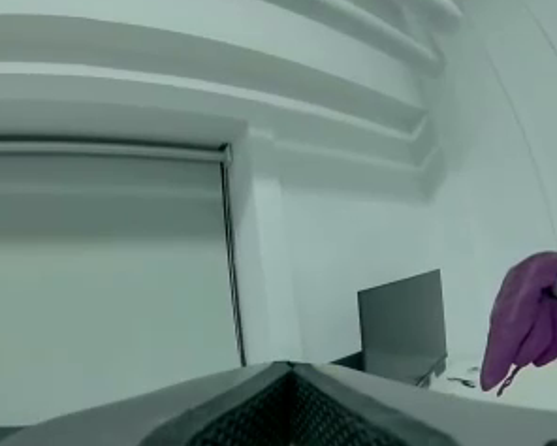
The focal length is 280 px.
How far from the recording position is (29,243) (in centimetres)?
70.5

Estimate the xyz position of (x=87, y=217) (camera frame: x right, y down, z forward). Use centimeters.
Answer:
(-60.4, -1.9, 80.9)

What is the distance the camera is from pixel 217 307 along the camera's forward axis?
0.94 m

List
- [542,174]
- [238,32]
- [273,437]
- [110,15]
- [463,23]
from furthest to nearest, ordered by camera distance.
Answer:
[463,23] > [542,174] > [238,32] > [110,15] > [273,437]

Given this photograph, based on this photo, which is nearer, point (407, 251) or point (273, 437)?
point (273, 437)

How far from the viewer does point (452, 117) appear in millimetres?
1297

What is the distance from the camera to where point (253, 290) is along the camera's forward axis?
2.873 feet

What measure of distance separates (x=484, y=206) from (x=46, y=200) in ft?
5.81

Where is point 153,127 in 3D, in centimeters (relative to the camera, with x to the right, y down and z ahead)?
(-41.2, -31.5, 87.1)

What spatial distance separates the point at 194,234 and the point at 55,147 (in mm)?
548

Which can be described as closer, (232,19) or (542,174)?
(232,19)

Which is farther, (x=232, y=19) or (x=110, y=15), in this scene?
(x=232, y=19)

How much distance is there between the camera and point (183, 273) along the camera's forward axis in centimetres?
91.0

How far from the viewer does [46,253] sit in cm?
72.6

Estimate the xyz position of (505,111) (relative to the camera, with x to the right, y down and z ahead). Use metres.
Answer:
(1.082, -0.539, 1.083)

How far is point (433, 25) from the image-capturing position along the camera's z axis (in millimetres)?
781

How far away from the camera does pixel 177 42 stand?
79.2cm

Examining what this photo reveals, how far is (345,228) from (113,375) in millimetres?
917

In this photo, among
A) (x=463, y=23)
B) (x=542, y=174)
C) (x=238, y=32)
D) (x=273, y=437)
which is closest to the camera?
(x=273, y=437)

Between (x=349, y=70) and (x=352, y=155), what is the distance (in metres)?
0.37

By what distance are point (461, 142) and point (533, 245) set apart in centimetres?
61.5

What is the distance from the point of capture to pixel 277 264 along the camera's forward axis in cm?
84.1

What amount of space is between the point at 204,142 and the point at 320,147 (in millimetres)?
445
